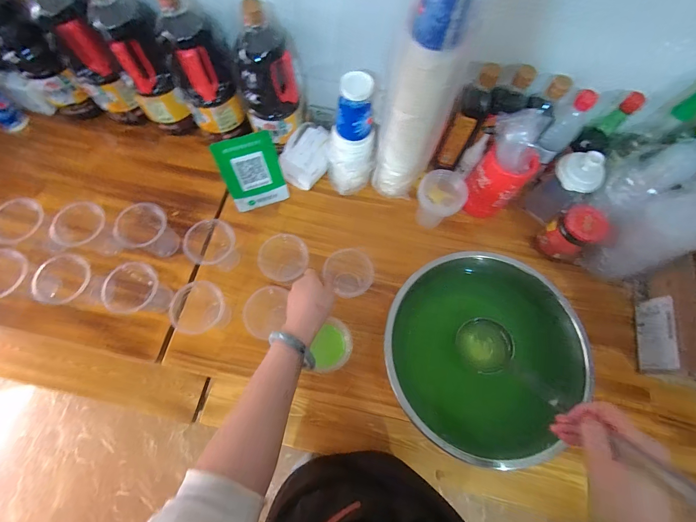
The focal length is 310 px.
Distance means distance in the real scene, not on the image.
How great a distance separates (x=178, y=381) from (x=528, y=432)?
0.775 meters

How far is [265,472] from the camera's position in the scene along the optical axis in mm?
325

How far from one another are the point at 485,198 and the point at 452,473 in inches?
25.73

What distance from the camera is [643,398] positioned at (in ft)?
1.859

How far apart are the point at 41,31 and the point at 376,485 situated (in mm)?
952

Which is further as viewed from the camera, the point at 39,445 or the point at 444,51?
the point at 39,445

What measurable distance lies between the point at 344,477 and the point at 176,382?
1.646ft

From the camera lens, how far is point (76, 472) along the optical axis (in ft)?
3.362

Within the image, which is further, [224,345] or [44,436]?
[44,436]

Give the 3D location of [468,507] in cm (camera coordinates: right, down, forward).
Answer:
(41.7, 85.4, 108.1)

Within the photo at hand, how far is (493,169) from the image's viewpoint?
23.34 inches

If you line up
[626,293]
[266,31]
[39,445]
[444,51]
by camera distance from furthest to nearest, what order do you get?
[39,445]
[626,293]
[266,31]
[444,51]

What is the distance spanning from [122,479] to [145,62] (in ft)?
4.126

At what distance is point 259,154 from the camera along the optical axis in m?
0.589

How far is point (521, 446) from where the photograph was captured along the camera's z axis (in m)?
0.521

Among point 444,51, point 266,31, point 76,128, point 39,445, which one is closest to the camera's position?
point 444,51

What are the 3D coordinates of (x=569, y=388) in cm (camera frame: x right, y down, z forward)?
(34.0, 19.6, 47.9)

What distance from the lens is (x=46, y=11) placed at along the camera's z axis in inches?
20.86

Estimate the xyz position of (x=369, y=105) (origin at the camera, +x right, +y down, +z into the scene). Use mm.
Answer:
(35, -258, 517)

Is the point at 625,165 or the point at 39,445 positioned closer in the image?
the point at 625,165

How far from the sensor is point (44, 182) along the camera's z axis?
672mm

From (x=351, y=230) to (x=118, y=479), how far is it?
46.56 inches

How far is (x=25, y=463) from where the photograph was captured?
102.1cm
